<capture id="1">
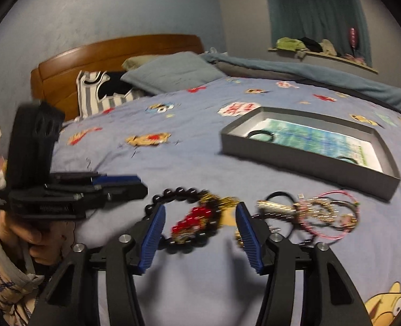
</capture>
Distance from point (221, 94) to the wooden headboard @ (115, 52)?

approximately 94.8 cm

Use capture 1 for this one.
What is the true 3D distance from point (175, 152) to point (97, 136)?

approximately 28.0 cm

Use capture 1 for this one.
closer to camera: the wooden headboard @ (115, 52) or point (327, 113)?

point (327, 113)

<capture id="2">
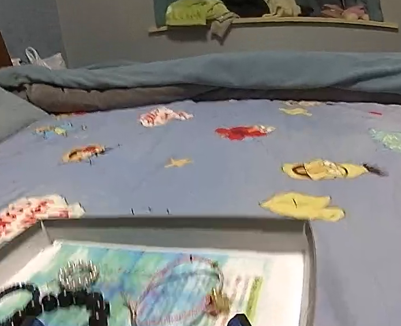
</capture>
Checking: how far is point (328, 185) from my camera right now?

approximately 45.2 cm

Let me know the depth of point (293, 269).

approximately 27.6 cm

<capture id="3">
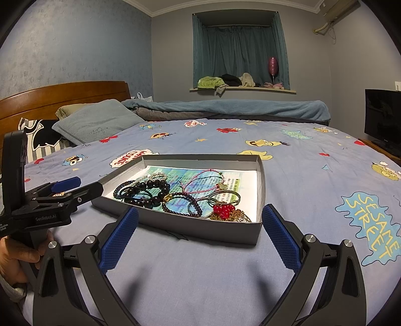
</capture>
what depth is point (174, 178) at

approximately 31.6 cm

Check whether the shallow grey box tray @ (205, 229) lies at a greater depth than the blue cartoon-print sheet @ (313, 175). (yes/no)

no

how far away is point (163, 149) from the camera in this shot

approximately 52.5 cm

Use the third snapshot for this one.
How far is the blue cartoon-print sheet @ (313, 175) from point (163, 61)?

approximately 262.5 cm

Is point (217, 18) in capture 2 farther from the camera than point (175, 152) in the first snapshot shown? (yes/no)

yes

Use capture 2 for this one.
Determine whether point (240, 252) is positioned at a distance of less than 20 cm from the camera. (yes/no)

no

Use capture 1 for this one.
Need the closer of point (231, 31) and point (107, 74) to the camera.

point (107, 74)

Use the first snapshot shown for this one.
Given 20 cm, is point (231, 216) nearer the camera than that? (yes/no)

yes

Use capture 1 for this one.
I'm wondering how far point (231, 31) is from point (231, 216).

approximately 266.7 cm

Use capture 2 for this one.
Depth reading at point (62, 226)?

approximately 36.6 cm

